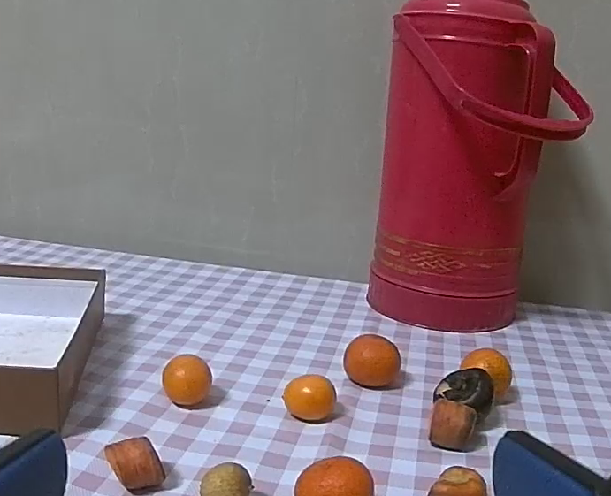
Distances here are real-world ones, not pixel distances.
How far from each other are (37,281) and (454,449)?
0.371 meters

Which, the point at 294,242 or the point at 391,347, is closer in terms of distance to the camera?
the point at 391,347

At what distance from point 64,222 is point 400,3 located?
51.1cm

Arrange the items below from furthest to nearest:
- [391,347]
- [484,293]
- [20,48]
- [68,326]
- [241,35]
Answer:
[20,48] > [241,35] > [484,293] > [68,326] > [391,347]

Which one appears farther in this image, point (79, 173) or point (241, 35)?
point (79, 173)

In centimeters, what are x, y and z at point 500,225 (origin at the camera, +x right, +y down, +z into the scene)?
(17.9, -2.1, 58.8)

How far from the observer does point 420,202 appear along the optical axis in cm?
59.5

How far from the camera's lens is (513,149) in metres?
0.566

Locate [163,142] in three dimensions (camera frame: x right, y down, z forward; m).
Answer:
(-0.174, -0.130, 0.792)

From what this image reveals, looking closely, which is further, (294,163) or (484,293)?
(294,163)

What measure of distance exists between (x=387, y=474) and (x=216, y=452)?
10.1 centimetres

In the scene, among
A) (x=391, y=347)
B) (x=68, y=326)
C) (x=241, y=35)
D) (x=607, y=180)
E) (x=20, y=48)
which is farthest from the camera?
(x=20, y=48)

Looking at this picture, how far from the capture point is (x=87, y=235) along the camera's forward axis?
83.9cm

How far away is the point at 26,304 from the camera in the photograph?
0.540 meters

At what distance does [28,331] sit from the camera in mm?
508

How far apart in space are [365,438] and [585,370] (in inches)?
9.49

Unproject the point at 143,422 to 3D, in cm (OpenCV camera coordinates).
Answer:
(-10.2, 10.9, 39.7)

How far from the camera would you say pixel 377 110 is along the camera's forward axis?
0.733 metres

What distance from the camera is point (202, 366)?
42.5 centimetres

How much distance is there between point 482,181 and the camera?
0.572 m

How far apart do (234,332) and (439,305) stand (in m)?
0.190

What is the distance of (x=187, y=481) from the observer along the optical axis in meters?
0.336

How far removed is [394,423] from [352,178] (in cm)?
38.3
